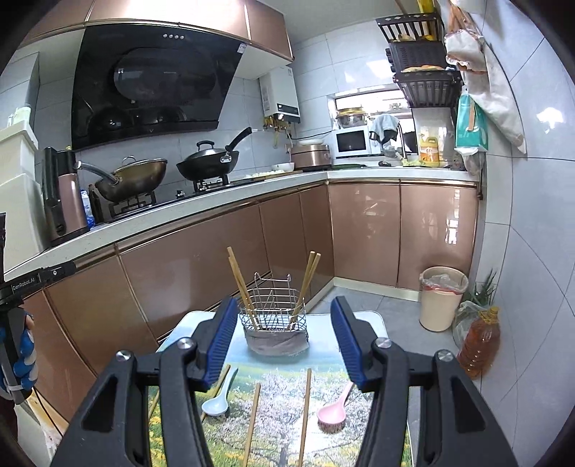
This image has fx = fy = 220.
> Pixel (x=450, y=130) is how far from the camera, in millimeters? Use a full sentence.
Measured from the camera, pixel (x=450, y=130) is 1054 millimeters away.
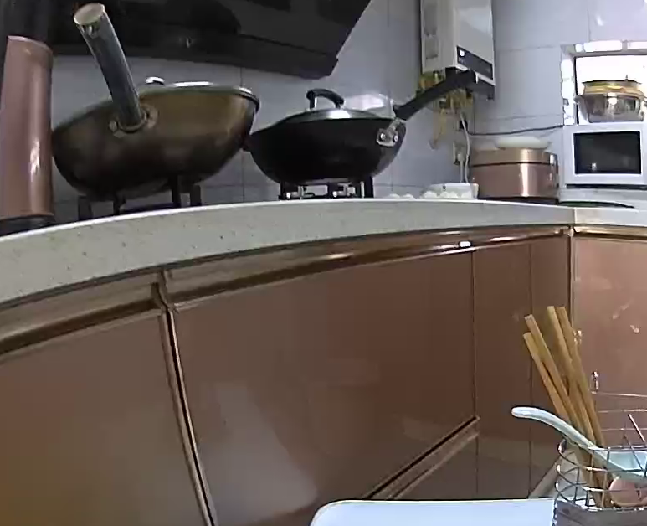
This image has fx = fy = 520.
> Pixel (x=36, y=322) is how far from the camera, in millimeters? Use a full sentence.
Measured from the camera, pixel (x=36, y=322) is 347 millimeters away.
